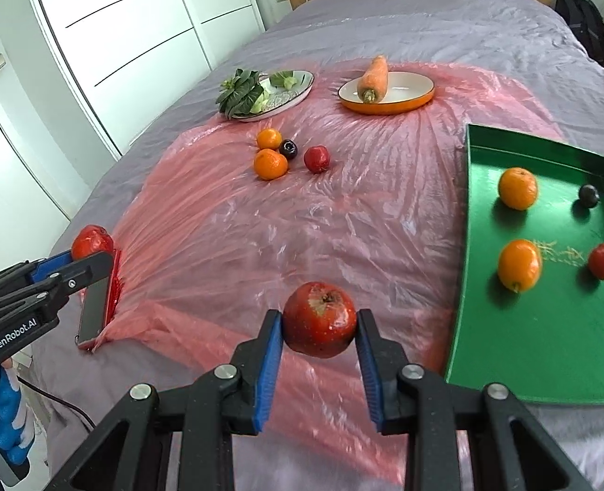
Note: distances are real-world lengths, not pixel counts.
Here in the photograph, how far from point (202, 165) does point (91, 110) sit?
0.799 metres

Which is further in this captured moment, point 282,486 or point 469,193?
point 469,193

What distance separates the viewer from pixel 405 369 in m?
0.077

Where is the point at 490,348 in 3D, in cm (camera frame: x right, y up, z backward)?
(14.0, -7.9, -17.2)

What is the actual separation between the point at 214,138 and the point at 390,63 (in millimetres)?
394

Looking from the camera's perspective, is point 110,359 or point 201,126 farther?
point 201,126

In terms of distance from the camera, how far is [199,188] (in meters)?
0.390

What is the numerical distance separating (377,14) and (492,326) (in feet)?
4.089

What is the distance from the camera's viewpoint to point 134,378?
0.248 meters

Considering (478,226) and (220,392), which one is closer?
(220,392)

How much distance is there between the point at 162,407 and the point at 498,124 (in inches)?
17.37

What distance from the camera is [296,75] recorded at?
565 mm

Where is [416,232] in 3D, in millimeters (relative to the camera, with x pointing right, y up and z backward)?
(104, 11, -248)

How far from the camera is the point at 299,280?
10.11 inches

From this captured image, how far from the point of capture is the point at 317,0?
3.531ft

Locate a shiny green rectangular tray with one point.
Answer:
[555, 350]

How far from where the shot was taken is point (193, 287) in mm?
288

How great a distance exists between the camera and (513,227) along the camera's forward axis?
222 millimetres
